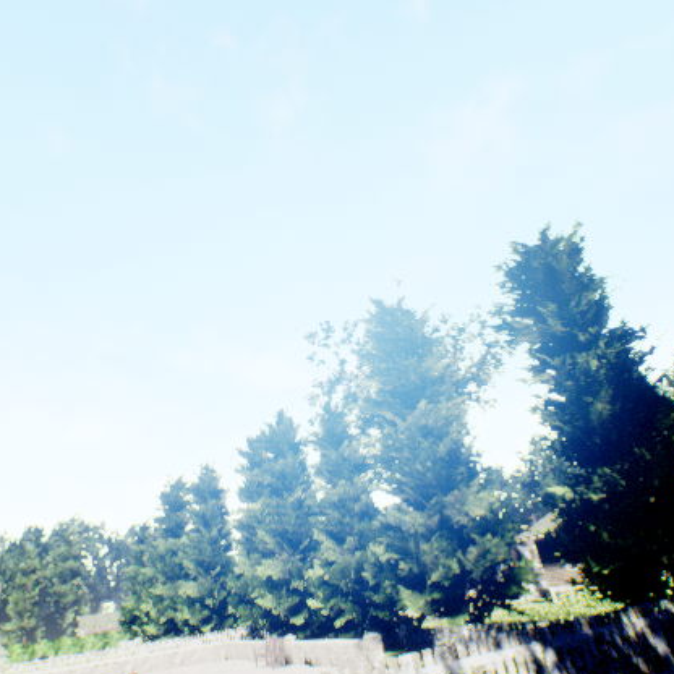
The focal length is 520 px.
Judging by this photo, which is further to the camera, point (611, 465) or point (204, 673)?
point (204, 673)

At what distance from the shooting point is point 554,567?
39.1 metres

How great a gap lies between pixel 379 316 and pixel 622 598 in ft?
39.3

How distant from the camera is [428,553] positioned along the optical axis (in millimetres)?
18303

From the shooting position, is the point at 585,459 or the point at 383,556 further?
the point at 383,556

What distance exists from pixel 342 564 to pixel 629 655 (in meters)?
14.5

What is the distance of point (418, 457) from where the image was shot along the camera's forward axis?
778 inches

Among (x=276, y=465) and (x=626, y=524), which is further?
(x=276, y=465)

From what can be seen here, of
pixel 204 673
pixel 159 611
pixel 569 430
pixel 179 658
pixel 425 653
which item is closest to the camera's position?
pixel 425 653

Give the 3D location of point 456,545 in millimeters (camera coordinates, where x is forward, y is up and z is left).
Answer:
(18440, -7225, -3973)

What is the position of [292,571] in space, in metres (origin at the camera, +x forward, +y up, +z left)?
(26.25, -11.96, 2.40)

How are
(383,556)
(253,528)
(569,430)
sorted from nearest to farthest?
(569,430), (383,556), (253,528)

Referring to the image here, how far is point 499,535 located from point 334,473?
8706 millimetres

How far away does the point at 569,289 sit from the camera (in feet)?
56.1

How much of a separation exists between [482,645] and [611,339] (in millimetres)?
11160

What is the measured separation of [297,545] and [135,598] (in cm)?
3591

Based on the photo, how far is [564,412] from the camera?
15371 millimetres

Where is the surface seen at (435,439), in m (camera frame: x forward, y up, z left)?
(19.76, -3.87, -3.50)

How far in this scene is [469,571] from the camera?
58.3 ft

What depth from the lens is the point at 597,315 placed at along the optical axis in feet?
53.2

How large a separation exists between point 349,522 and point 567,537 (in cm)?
1075

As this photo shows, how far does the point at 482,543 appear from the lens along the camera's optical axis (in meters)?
18.0

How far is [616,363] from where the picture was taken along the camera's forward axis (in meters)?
15.4
